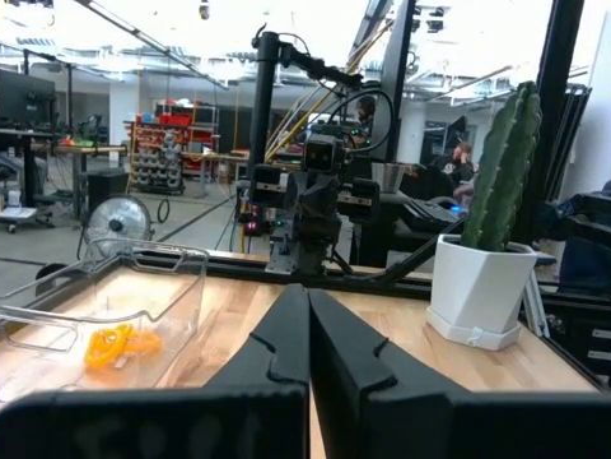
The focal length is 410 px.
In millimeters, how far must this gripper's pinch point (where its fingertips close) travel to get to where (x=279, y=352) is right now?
40

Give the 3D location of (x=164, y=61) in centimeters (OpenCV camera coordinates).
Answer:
(-172.7, -205.1, 491.7)

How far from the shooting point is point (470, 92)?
4.374 metres

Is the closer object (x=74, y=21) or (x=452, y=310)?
(x=452, y=310)

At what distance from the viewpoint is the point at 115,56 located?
190.49 inches

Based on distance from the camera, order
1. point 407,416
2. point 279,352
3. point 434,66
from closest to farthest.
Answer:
point 407,416
point 279,352
point 434,66

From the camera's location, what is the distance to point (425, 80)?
14.535 ft

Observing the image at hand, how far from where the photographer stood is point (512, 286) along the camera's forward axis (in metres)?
0.596

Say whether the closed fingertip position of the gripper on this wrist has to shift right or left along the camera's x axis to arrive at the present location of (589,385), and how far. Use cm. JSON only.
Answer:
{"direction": "right", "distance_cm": 34.4}

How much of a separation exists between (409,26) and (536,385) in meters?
0.851

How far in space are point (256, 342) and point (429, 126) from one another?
4.784m

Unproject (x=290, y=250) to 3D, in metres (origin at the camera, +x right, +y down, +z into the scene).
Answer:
(-0.029, 0.040, 0.777)

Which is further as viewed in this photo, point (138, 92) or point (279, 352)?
point (138, 92)

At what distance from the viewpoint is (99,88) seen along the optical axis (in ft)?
16.211

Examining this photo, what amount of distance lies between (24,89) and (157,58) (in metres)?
1.548

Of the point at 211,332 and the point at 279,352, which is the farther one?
the point at 211,332

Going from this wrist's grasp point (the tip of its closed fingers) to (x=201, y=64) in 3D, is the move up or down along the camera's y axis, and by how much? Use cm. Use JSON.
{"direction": "up", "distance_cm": 202.5}

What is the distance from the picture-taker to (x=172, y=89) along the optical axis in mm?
5039

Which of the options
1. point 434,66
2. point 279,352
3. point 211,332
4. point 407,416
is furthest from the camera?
point 434,66

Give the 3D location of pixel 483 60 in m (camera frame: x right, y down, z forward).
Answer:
(1.772, -1.694, 4.270)

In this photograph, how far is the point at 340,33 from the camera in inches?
176.96

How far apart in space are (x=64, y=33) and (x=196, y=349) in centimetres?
558.5

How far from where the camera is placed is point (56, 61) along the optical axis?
4713 mm

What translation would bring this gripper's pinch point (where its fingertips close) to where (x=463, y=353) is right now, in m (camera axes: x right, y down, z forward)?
(0.211, 0.148, 0.461)

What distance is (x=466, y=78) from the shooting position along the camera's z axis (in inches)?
171.04

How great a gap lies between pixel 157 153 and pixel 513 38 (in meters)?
3.955

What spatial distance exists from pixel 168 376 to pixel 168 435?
0.446m
